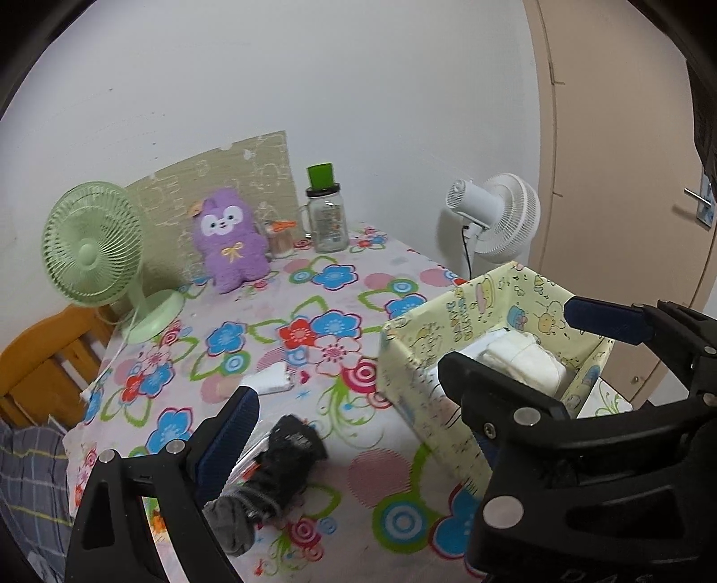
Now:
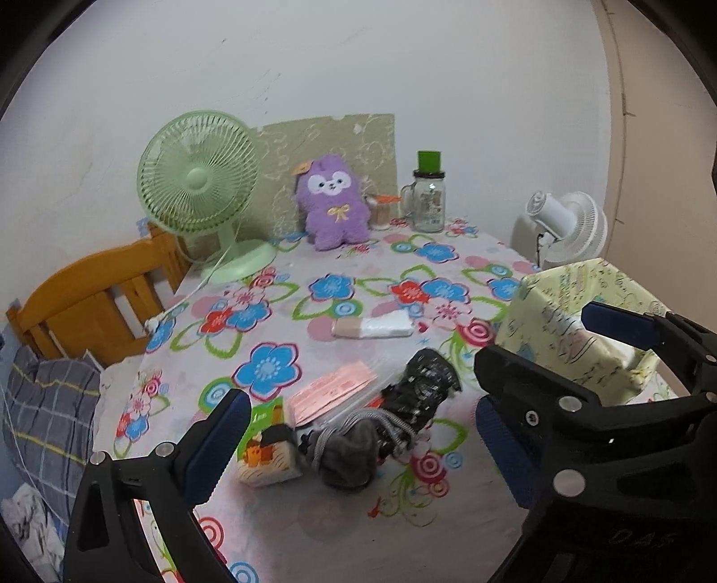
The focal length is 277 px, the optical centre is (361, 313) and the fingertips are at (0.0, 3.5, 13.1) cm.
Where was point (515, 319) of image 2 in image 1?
[386, 370]
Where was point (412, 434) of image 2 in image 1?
[276, 506]
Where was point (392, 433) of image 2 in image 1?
[252, 508]
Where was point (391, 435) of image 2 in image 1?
[252, 510]
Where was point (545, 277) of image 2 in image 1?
[421, 313]
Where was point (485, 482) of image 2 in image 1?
[361, 547]
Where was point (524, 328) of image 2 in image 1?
[396, 380]
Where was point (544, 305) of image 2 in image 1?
[405, 362]
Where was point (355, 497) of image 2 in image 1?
[241, 557]
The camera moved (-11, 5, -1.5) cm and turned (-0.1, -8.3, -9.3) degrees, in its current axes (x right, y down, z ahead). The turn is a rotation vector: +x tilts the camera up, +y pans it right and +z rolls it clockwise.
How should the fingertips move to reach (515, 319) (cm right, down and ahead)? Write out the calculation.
In image 1: (386, 370)
Lens distortion: too large to triangulate
Depth by eye ≈ 25.4 cm
Right of the camera ≈ 15.8 cm
Down from the camera ≈ 0.6 cm
Offset = (right, down, depth) − fingertips = (15.8, 0.6, 25.4) − (0.0, 3.5, 13.1) = (15.8, -2.9, 12.3) cm
Is that point where the fingertips would close? no
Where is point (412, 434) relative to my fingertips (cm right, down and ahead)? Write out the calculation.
In image 1: (276, 506)
Lens distortion: too large to triangulate
Depth by eye ≈ 20.5 cm
Right of the camera ≈ 4.1 cm
Down from the camera ≈ 9.7 cm
Offset = (right, down, depth) − fingertips = (4.1, 9.7, 20.5) − (0.0, 3.5, 13.1) = (4.1, 6.2, 7.4) cm
Is that point where the fingertips would close? no
